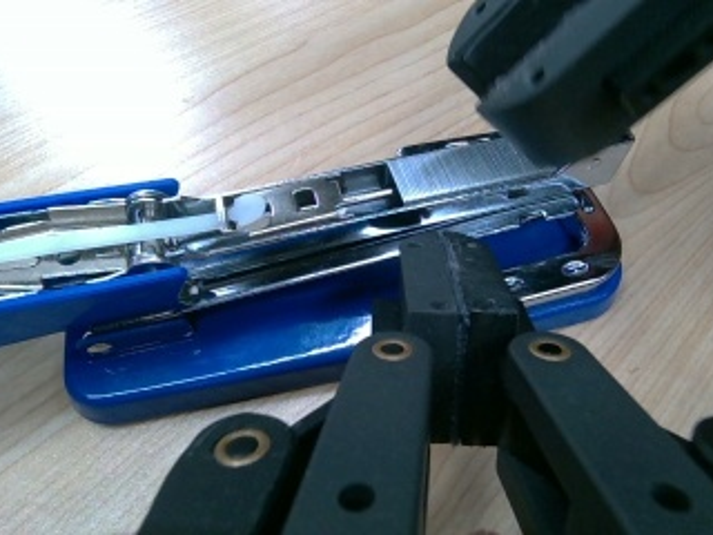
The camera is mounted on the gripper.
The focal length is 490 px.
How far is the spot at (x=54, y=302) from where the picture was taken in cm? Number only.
8.8
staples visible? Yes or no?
Yes
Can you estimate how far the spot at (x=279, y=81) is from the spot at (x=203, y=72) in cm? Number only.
2.7
